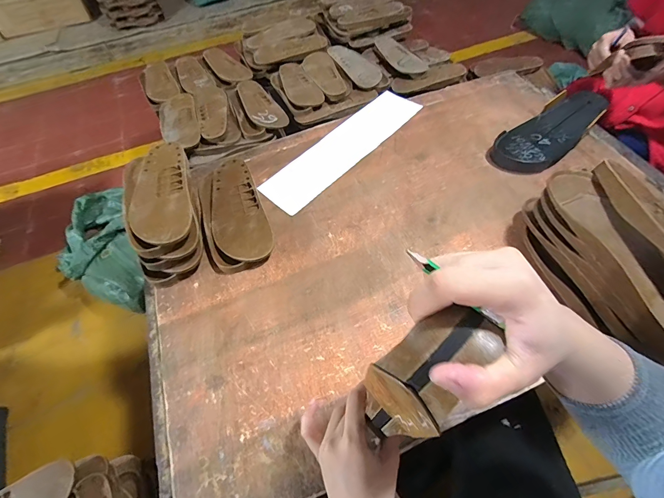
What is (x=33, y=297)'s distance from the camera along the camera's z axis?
119.5cm

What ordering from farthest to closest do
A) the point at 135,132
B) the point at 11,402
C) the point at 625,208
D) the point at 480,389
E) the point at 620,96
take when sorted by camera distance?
1. the point at 135,132
2. the point at 11,402
3. the point at 620,96
4. the point at 625,208
5. the point at 480,389

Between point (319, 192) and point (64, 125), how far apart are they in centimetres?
195.4

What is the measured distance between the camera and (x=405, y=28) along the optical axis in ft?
4.173

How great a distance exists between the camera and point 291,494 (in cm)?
38.0

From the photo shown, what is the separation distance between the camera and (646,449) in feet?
0.891

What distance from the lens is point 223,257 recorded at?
1.758 feet

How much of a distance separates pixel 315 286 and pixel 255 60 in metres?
0.994

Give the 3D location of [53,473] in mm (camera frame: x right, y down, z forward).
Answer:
(-462, 373, 553)

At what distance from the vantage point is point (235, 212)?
57.3 centimetres

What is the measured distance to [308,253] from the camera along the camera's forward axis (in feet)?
1.801

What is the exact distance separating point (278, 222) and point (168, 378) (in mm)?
290

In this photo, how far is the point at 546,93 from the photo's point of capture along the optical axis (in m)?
0.754

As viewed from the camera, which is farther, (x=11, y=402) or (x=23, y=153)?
(x=23, y=153)

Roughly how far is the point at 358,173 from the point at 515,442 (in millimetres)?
525

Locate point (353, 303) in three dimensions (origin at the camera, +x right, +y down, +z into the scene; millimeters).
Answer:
(32, 81, 497)

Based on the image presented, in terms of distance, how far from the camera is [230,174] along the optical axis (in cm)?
62.7

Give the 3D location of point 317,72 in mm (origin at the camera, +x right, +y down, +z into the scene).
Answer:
(-46, -554, 1043)

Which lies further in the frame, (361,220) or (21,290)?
(21,290)

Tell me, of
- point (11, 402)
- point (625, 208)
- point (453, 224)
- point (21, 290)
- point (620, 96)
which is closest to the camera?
point (625, 208)

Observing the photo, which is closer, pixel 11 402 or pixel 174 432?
pixel 174 432

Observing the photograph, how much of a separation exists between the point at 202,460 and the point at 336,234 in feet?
1.199

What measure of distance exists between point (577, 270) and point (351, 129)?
1.537 ft
